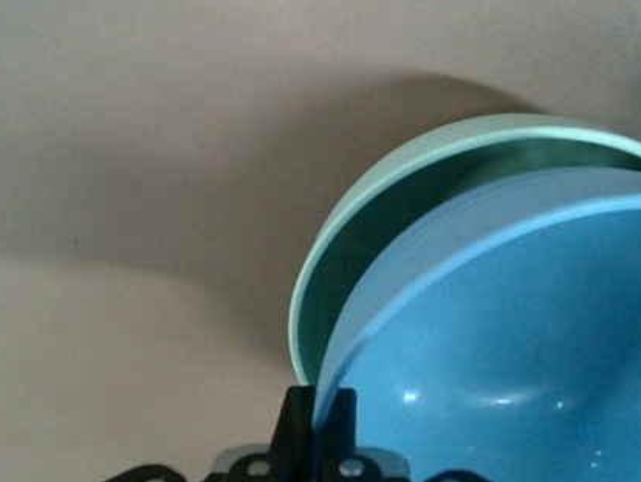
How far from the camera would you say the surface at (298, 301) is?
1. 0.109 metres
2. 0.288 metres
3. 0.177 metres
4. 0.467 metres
3.
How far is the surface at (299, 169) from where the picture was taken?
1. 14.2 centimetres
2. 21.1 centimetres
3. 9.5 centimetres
2.
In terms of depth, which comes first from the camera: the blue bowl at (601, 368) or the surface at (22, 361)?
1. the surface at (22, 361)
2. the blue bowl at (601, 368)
2.
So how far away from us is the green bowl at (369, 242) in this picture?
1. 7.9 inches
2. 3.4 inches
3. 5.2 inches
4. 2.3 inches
1.
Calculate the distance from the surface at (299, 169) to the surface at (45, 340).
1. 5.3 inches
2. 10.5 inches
1.
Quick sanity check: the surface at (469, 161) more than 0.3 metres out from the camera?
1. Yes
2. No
2.
